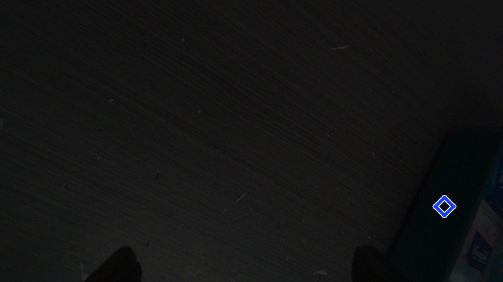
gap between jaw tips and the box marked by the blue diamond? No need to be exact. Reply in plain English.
From the end effector fingertips to the box marked by the blue diamond it is 26 centimetres.

